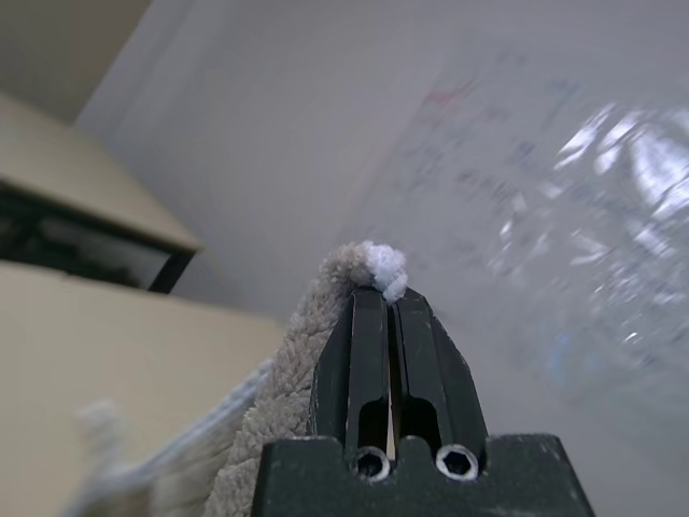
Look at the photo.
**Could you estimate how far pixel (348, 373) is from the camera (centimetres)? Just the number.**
8.9

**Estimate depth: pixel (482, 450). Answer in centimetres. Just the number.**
6.9

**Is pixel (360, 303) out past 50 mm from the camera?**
Yep.

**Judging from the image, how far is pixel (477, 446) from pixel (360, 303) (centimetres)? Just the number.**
4.7

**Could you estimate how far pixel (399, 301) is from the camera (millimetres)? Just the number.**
113

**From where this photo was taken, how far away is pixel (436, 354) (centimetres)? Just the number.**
9.4

